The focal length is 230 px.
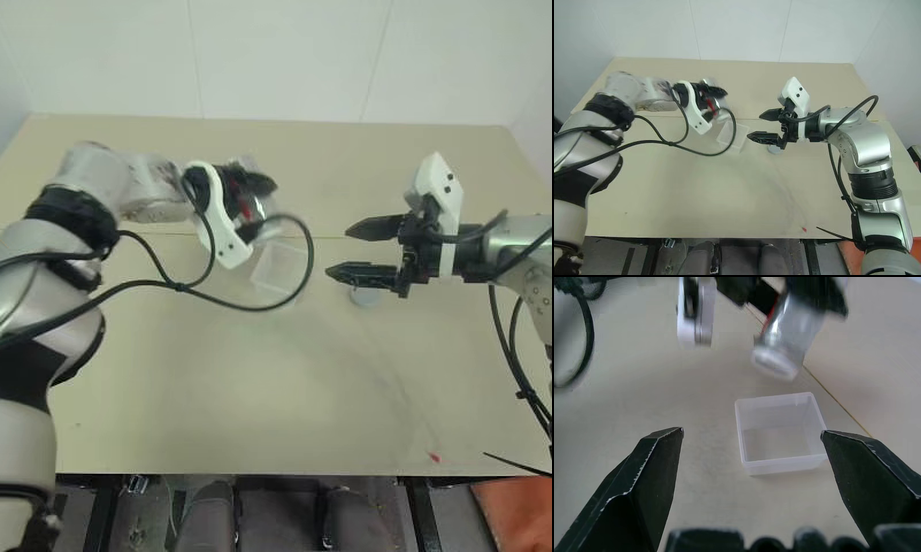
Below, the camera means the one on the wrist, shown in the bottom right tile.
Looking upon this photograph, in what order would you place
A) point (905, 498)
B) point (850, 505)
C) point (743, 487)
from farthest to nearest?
1. point (743, 487)
2. point (850, 505)
3. point (905, 498)

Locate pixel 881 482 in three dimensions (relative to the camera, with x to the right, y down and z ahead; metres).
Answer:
(0.042, 0.020, 0.065)

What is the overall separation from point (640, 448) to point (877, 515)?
7.5 centimetres

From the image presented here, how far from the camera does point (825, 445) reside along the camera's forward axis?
3.98 inches

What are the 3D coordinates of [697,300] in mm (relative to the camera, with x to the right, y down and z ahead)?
(-27, -82, 162)

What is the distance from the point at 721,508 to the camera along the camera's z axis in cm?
23.9

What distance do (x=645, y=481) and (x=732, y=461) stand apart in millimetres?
212

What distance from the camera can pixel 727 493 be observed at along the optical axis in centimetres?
24.9

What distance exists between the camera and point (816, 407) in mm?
249

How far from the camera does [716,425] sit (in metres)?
0.302

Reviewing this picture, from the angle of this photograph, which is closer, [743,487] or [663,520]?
[663,520]

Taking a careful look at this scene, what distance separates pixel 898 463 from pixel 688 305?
15.7 cm

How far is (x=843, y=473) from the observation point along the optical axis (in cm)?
8.4

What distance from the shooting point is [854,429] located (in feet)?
0.925

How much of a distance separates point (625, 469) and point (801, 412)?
0.234 m

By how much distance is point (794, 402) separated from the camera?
0.256 meters

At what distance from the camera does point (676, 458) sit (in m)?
0.093

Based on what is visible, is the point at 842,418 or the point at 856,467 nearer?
the point at 856,467

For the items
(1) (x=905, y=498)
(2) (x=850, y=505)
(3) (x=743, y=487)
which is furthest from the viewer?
(3) (x=743, y=487)

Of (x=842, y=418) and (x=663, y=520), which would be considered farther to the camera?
(x=842, y=418)

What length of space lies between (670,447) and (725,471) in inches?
7.46

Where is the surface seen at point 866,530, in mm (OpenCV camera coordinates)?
(43, 38, 72)
